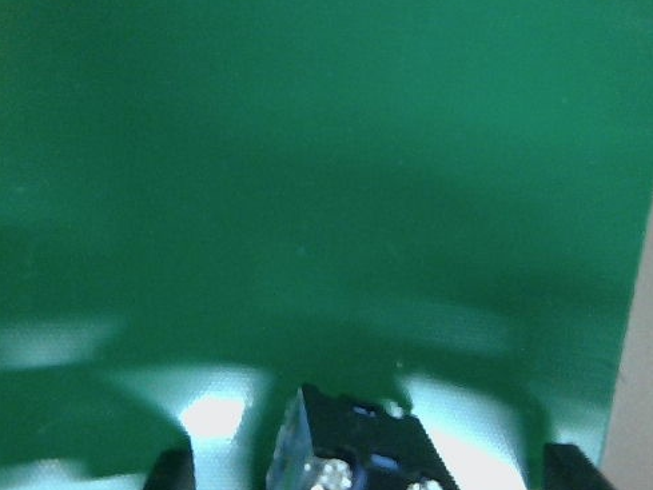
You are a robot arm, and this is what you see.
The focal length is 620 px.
Pixel <31, 42> appears at a camera distance of 4.6 inches.
The camera depth at pixel <266, 442> is 5.4 inches.
Looking through the camera, pixel <174, 411> is about 5.2 inches away.
In this image, the depth of pixel <307, 269> is roughly 5.2 inches.
Measured from the camera, pixel <144, 409> is 5.2 inches away.
